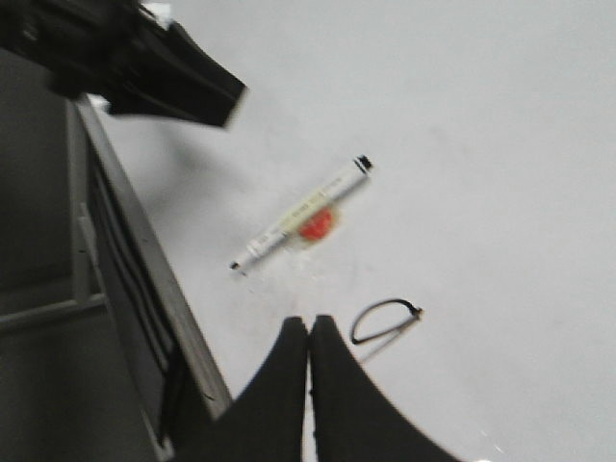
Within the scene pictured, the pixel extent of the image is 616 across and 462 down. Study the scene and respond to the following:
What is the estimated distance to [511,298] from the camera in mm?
294

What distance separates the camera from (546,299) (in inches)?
11.24

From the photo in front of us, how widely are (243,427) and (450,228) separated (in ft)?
0.92

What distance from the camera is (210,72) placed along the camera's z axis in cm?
29.4

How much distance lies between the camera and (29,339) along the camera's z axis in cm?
129.9

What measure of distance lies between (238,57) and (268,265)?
9.41 inches

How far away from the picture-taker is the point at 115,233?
0.68m

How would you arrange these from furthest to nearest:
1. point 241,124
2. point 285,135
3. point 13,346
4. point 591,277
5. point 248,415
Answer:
1. point 13,346
2. point 241,124
3. point 285,135
4. point 591,277
5. point 248,415

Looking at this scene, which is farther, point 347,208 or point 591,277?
point 347,208

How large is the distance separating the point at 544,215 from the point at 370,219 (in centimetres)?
11.8

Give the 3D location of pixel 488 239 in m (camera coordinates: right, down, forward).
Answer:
(0.117, 0.012, 0.314)

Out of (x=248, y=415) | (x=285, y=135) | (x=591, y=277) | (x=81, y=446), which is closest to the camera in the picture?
(x=248, y=415)

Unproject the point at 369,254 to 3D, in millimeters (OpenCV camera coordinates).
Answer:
(42, 25, 349)

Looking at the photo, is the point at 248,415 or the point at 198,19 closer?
the point at 248,415

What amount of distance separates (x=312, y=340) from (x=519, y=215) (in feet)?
0.82

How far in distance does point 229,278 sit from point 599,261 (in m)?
0.27

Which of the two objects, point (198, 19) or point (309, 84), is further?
point (198, 19)

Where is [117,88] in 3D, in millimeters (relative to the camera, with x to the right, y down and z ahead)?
(-115, -79, 282)

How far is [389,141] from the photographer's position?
0.38m

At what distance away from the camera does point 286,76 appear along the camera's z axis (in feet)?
1.48

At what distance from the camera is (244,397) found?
7.7cm

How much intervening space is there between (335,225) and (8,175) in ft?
3.27

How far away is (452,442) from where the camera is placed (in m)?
0.28
